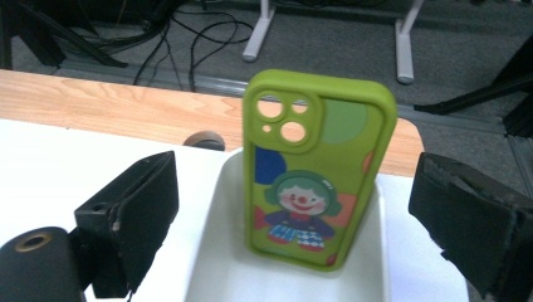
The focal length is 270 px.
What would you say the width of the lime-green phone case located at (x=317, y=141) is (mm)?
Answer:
around 74 mm
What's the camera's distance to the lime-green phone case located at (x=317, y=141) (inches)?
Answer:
around 5.7 in
